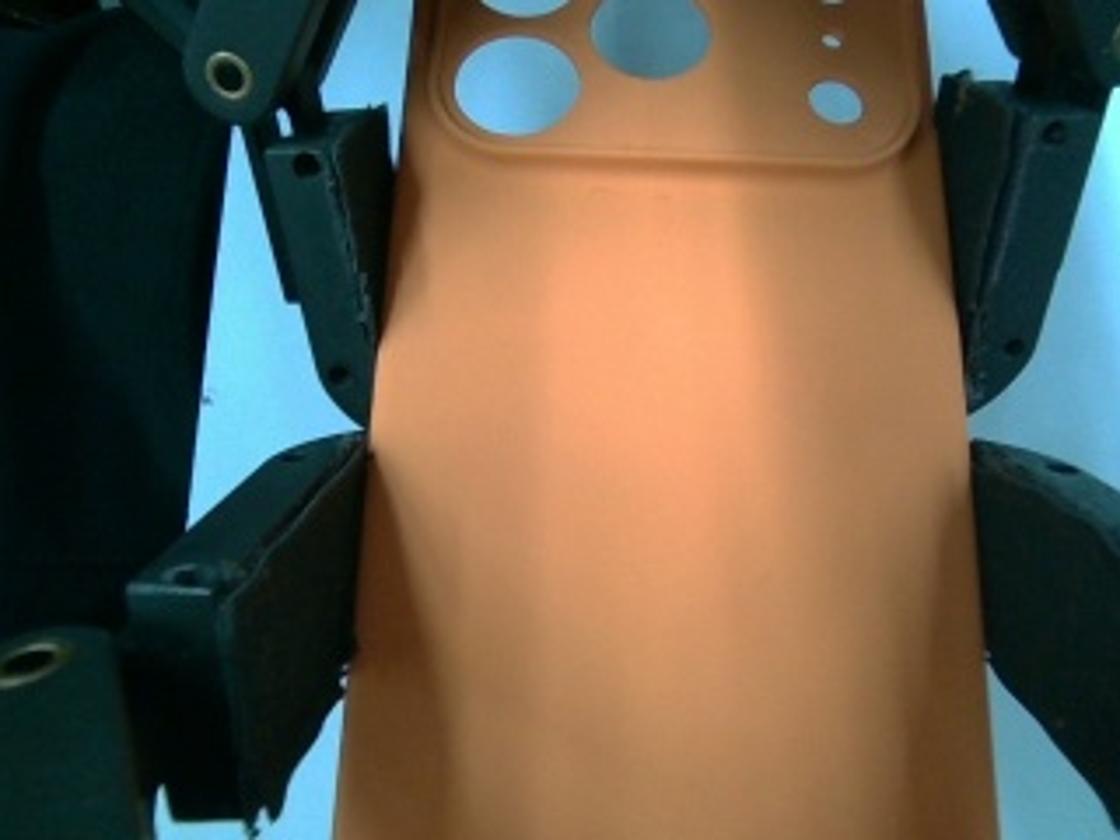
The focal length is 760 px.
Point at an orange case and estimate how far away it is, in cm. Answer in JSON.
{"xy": [673, 656], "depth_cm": 8.1}
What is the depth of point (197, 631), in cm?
5.7
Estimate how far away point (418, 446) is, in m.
0.08
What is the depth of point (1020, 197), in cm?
9.1
